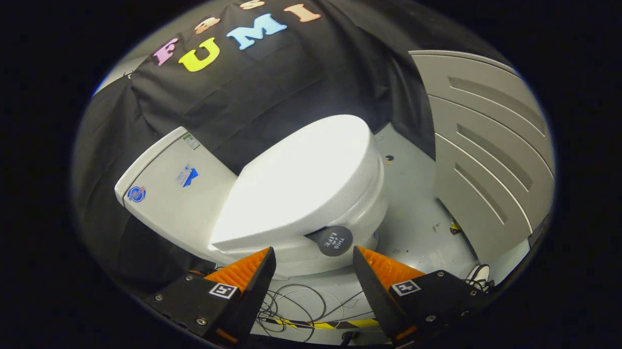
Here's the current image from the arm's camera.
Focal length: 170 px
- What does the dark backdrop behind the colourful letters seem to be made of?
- It seems to be made of black fabric.
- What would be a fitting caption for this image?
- A two-fingered gripper faces a white toilet in a black-draped test area.
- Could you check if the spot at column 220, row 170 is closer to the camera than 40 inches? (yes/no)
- Yes.
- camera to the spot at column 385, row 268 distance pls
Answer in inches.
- Approx. 3.7 inches.
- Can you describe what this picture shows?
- A fisheye view shows a white toilet with its lid closed in front of a black backdrop with colourful letters, with two gripper fingers in the foreground and a grey slotted panel to the right.
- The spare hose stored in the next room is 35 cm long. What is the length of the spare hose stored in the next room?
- The spare hose is 35 cm long.
